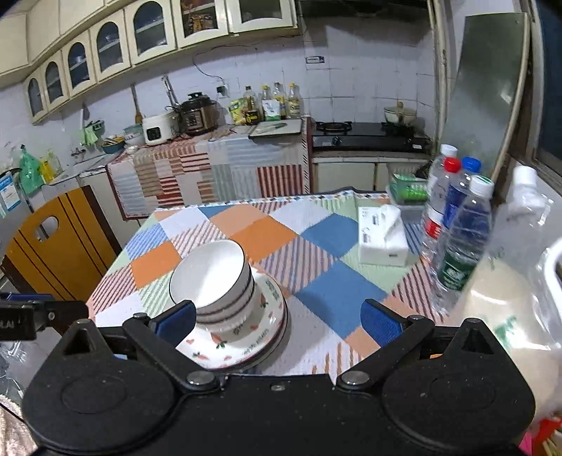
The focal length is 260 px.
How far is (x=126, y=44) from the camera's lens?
1.081 meters

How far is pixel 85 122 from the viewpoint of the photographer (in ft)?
5.501

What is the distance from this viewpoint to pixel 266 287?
16.58 inches

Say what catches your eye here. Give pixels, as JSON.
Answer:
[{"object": "water bottles", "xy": [456, 228]}]

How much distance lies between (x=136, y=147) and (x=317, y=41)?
1398 millimetres

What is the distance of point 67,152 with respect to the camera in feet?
5.999

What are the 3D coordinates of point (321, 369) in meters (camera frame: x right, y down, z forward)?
(0.061, 0.176, 0.332)

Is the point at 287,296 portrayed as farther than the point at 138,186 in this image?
No

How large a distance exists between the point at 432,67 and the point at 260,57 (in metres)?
1.077

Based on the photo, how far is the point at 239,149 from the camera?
135.8cm

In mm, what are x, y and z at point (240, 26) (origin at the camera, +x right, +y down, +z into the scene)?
(-195, -1165, 1037)

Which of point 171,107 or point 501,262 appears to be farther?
point 171,107

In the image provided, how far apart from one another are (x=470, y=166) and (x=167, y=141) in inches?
67.55

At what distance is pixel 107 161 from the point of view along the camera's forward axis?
61.75 inches

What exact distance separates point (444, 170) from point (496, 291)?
247 mm

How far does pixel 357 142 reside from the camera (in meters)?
1.320

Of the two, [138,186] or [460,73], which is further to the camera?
[138,186]

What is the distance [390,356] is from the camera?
65 millimetres
